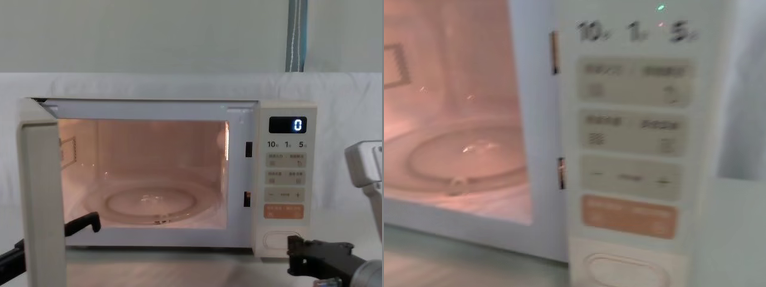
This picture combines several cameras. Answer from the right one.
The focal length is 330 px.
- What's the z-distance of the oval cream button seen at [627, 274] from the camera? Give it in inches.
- That's 8.6in.
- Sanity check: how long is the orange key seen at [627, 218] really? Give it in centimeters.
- It's about 5.7cm long.
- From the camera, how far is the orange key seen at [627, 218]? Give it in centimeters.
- It's roughly 19.8cm from the lens.
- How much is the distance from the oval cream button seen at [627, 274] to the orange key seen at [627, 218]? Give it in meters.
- Just about 0.045m.
